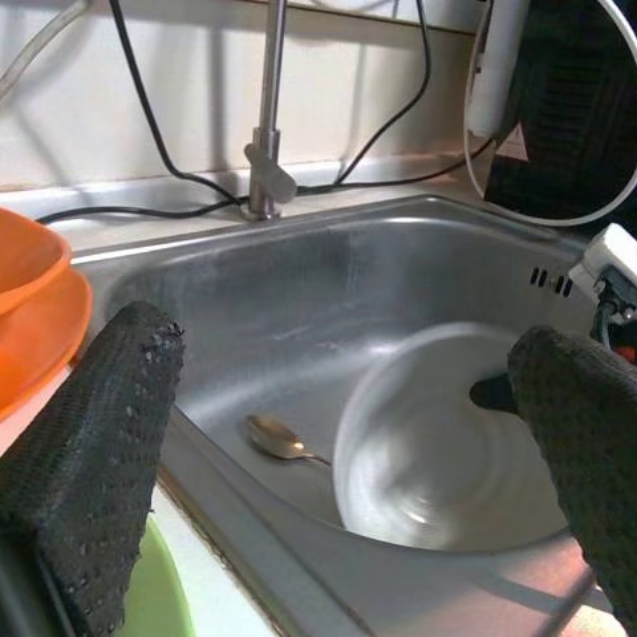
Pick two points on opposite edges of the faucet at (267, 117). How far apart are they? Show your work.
Physical size ≈ 16.2 cm
Opposite edges: (265, 44), (272, 218)
Apparent size = √((272 − 265)² + (218 − 44)²) = 174 px
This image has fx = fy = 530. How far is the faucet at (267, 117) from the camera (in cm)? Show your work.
Depth = focal length × physical size / apparent size = 530 × 16.2 / 174 = 49.3 cm
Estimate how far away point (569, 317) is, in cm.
56.0
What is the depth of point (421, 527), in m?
0.350
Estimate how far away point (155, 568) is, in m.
0.186
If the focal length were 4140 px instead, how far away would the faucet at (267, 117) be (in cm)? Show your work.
Depth = focal length × physical size / apparent size = 4140 × 16.2 / 174 = 385.4 cm
